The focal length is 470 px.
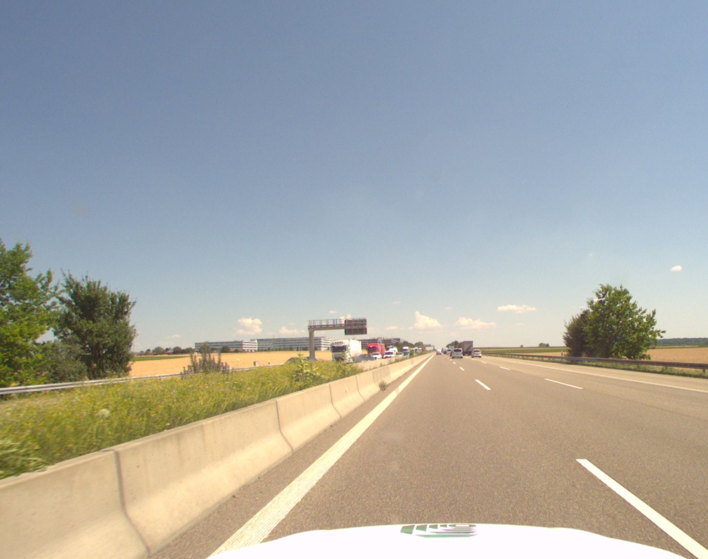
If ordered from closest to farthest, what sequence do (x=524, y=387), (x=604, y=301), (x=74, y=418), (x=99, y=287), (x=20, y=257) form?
(x=74, y=418)
(x=524, y=387)
(x=20, y=257)
(x=99, y=287)
(x=604, y=301)

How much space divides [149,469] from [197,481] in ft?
2.40

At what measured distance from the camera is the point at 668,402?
11.3m

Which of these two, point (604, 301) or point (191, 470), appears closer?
point (191, 470)

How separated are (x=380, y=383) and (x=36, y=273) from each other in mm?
24188

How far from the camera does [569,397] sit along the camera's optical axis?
13471mm

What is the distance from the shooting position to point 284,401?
295 inches

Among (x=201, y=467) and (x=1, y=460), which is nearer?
(x=1, y=460)

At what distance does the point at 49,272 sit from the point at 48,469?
35.5m

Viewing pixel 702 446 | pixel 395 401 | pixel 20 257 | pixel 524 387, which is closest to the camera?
pixel 702 446

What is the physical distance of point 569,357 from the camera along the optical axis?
44947 millimetres

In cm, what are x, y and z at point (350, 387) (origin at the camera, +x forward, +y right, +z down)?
(1276, 1, 295)

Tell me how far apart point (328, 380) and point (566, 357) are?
42413mm

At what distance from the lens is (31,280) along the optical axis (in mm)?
31828

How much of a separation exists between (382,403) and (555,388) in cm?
769

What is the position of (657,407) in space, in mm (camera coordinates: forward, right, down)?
(10362, 7719, 3145)

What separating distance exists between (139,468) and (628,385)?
18.9 m

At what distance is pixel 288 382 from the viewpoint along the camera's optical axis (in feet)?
30.5

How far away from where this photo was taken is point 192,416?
17.8 feet

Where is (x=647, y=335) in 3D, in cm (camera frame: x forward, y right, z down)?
(3865, 2719, 486)

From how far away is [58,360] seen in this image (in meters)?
33.1

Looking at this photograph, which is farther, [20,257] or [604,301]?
[604,301]

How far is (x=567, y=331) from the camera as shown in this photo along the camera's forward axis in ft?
181
